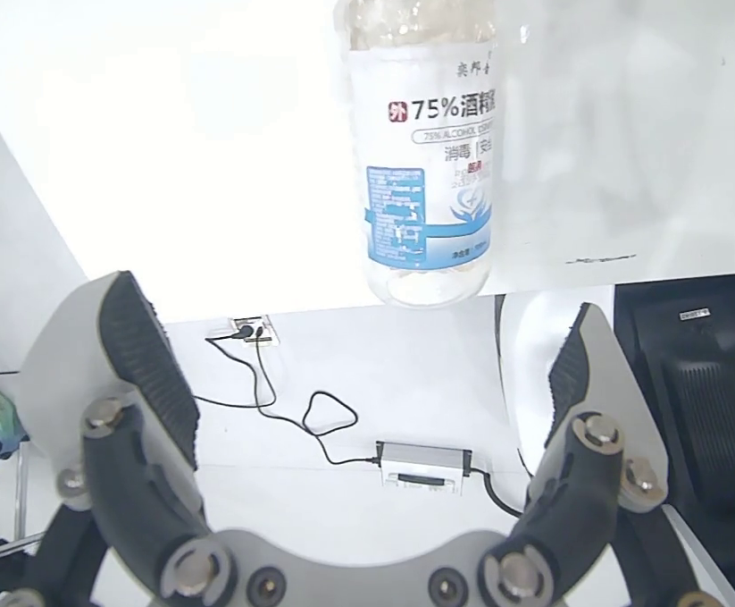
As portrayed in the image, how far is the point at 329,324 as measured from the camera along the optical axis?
1.108 metres

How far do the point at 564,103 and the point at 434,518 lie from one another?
1492 mm

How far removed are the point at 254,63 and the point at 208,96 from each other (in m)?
0.034

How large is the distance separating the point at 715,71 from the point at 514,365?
0.515 metres

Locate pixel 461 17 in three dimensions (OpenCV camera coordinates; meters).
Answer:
(0.034, -0.105, 0.150)

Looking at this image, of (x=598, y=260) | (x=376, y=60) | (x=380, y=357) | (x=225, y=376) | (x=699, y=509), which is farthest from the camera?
(x=225, y=376)

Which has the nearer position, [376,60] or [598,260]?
[376,60]

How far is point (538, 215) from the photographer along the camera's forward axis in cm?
23.8

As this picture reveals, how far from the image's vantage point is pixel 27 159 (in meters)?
0.274

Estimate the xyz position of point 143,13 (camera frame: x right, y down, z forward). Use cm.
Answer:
(-11.8, -15.2, 21.0)

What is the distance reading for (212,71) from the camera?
8.72 inches

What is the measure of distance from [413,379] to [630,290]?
622mm

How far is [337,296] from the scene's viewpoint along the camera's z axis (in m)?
0.289

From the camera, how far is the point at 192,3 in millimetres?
203

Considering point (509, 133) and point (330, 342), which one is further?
point (330, 342)

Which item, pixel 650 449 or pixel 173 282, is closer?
pixel 650 449

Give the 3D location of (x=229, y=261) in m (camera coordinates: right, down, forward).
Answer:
(-0.095, -0.029, 0.291)

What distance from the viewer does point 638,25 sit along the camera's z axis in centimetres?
17.9

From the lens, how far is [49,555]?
0.248 ft

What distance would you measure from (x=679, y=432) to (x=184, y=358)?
1200 millimetres

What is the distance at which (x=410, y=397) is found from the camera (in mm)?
1198

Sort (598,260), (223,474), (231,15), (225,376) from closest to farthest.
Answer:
(231,15) → (598,260) → (225,376) → (223,474)

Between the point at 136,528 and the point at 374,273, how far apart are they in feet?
0.516
